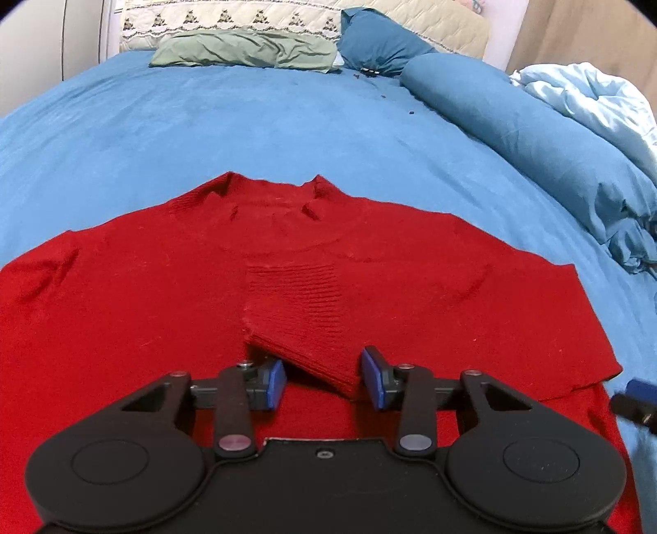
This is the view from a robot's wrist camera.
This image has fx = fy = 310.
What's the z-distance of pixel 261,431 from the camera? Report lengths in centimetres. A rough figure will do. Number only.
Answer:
12
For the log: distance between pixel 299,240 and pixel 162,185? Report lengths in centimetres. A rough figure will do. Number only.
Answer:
14
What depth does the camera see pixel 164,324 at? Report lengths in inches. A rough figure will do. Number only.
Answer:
6
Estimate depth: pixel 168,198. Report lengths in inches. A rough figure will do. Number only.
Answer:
9
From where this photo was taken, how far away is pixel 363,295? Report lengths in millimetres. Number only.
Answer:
167
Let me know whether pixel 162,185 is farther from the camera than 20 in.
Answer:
No
